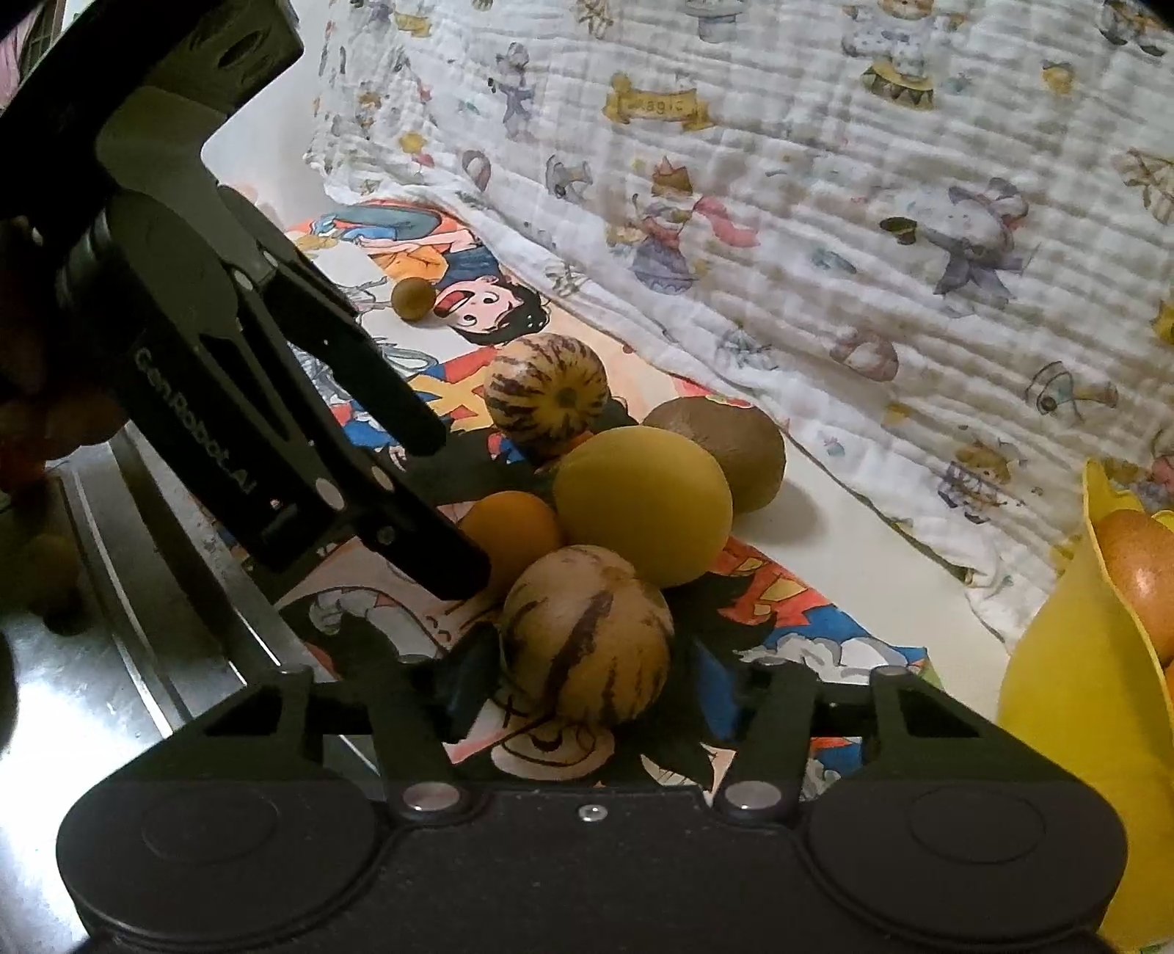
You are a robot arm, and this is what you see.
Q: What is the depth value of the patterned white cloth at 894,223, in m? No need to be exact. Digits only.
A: 0.20
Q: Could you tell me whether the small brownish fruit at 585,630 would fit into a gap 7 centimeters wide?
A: Yes.
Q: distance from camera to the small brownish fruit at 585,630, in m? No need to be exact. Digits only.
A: 0.13
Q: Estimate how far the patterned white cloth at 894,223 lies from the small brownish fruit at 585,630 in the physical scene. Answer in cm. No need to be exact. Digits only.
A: 23
